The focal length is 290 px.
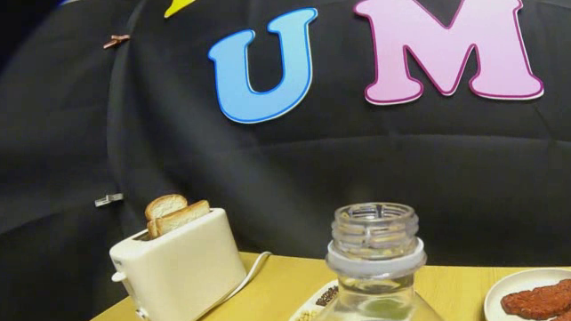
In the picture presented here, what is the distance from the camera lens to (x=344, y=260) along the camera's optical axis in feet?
0.275

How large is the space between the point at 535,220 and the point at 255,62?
0.711 metres

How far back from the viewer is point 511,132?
1.304ft

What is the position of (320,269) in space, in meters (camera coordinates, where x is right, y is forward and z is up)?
(0.057, 0.490, -0.224)

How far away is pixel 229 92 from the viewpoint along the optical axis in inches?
27.79

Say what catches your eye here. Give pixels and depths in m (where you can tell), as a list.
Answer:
- small dish (313, 309)
- white toaster (177, 272): 0.385 m

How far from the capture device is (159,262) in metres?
0.367

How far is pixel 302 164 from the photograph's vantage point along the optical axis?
0.613m

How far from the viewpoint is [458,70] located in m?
0.442

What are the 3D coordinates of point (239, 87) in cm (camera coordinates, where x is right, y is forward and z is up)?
(-12.1, 68.9, 20.4)

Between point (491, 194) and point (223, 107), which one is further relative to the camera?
point (223, 107)

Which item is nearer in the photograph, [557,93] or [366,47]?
[557,93]

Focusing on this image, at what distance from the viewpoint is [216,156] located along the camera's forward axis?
73.9 cm

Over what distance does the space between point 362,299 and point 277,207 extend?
0.578m

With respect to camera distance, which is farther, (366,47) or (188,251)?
(366,47)

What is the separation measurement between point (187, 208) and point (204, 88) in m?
0.431

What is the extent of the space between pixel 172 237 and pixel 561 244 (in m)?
0.684

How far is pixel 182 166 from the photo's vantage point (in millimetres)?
814
